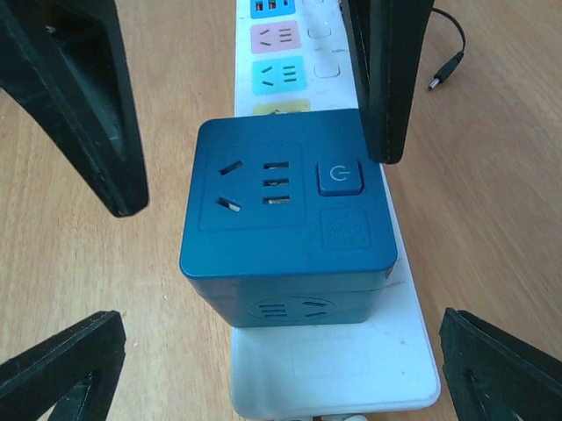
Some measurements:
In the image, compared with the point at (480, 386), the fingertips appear higher.
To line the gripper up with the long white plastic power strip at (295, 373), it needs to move 0.2 inches right.
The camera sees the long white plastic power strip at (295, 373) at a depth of 5.1 inches.
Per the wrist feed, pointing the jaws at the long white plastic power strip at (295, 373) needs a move down.
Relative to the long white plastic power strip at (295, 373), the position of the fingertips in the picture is higher.
